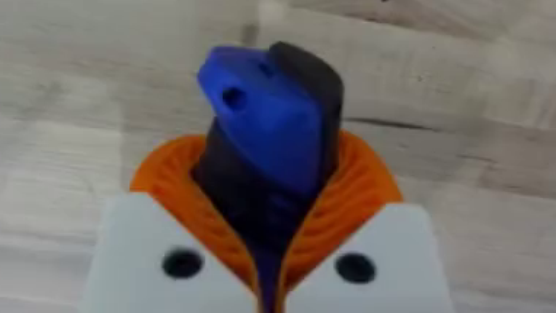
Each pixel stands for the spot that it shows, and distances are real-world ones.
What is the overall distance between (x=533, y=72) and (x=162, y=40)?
214 mm

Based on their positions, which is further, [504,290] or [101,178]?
[504,290]

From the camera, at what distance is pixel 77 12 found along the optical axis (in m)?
0.28

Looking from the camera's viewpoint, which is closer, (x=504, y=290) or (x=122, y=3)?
(x=122, y=3)

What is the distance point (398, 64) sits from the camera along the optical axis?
1.010ft

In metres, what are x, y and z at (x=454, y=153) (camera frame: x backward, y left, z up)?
(-0.337, -0.109, 0.002)

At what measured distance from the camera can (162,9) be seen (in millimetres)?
286

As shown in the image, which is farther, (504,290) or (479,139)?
(504,290)

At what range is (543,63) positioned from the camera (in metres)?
0.31

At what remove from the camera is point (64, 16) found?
0.29 m

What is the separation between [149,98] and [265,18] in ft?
0.27

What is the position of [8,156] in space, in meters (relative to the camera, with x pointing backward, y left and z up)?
(-0.324, 0.168, 0.000)

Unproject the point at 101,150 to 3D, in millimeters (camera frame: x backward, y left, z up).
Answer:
(-325, 110, 4)

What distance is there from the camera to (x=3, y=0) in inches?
11.03

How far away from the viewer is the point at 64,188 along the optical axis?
0.34 m

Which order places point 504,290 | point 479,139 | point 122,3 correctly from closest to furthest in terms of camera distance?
point 122,3
point 479,139
point 504,290

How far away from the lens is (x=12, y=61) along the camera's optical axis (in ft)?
0.97

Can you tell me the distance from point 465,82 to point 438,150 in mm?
46

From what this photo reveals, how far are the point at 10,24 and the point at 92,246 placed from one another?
0.15 meters

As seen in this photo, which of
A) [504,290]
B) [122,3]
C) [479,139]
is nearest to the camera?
[122,3]

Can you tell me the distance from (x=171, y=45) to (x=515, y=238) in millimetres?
260

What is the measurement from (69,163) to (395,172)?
20.5 centimetres

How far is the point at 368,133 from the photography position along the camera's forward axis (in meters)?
0.33
